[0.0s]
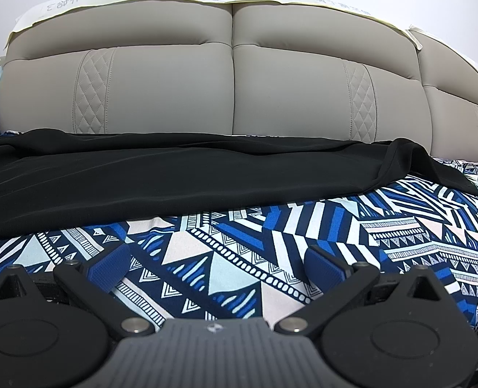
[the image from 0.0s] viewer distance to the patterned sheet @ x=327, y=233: 181 mm
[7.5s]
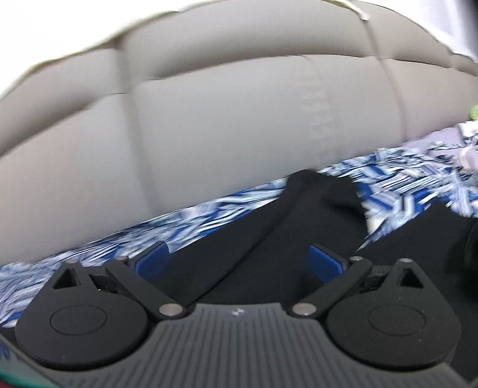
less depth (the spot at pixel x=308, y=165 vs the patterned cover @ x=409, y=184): the patterned cover @ x=409, y=184
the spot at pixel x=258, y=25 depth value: 344 mm
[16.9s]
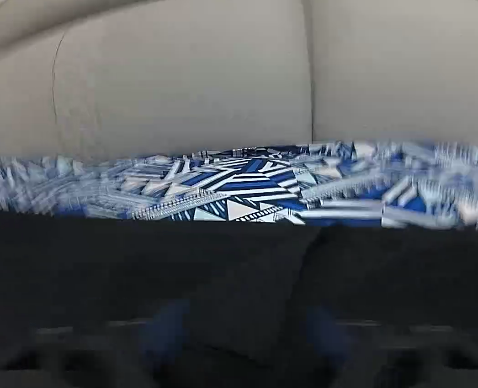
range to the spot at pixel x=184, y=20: 419 mm
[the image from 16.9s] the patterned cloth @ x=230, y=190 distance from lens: 312 mm
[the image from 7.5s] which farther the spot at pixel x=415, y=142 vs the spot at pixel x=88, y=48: the spot at pixel x=415, y=142
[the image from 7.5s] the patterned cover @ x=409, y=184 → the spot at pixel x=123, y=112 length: 491 mm
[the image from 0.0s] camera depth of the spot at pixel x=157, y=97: 531 mm
